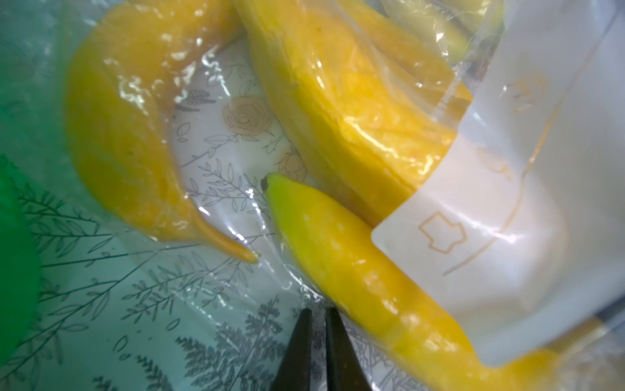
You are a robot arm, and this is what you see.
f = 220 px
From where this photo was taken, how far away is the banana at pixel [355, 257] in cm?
Estimated at 8.4 centimetres.
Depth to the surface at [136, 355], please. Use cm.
8.1 centimetres from the camera.
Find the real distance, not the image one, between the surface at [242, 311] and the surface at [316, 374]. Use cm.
My estimate is 4.1 centimetres.
